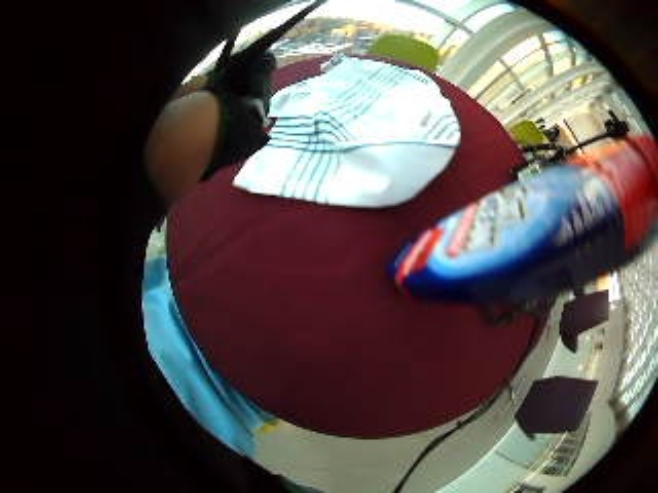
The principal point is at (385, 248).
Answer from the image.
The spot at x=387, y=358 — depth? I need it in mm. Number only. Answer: 140
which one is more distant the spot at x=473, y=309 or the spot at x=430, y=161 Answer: spot at x=473, y=309
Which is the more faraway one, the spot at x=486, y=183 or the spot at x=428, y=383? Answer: spot at x=486, y=183
